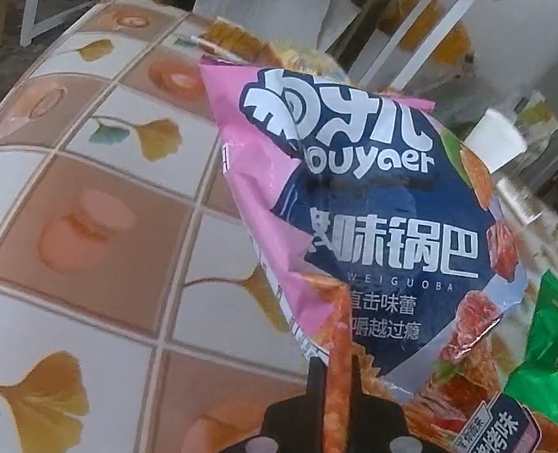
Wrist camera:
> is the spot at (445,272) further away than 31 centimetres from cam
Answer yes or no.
no
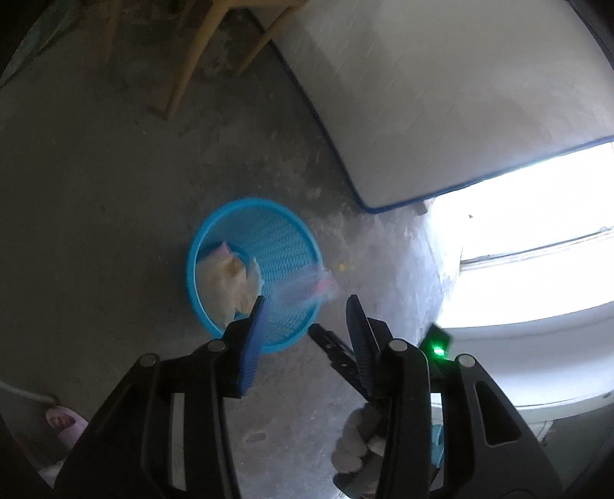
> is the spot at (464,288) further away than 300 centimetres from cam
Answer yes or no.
no
